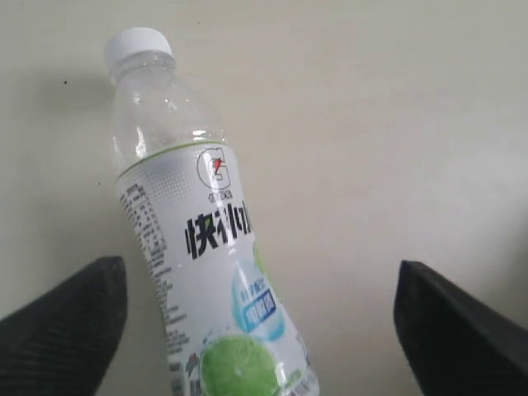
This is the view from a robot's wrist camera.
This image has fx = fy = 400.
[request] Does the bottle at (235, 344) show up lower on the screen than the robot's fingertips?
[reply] Yes.
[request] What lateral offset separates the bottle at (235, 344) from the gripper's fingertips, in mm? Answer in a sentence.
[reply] Measured sideways from the fingers, the position of the bottle at (235, 344) is 13 mm left.
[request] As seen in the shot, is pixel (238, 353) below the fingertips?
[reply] Yes.
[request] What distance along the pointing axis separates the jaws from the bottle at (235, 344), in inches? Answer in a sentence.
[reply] In the pointing direction, the distance still to close between the jaws and the bottle at (235, 344) is 1.7 in.
